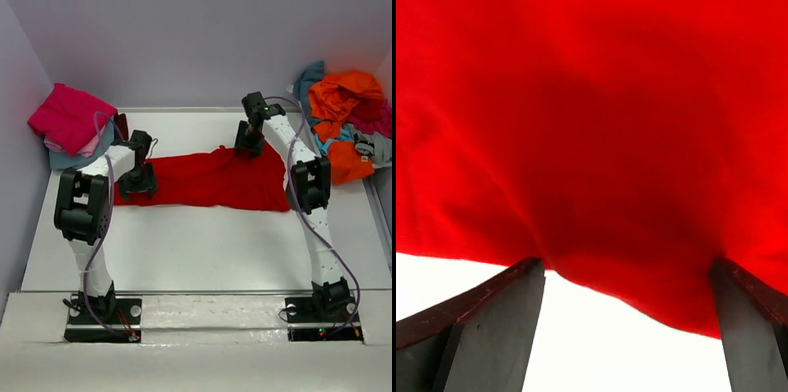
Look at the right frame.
the spot at x=577, y=232 depth from viewpoint:
14.3cm
the spot at x=470, y=274 to the red t-shirt located at x=649, y=123 depth separation:
6.5cm
the spot at x=533, y=210 distance to camera:
14.1cm
direct distance the spot at x=628, y=168–the red t-shirt located at x=649, y=123:
1.6cm
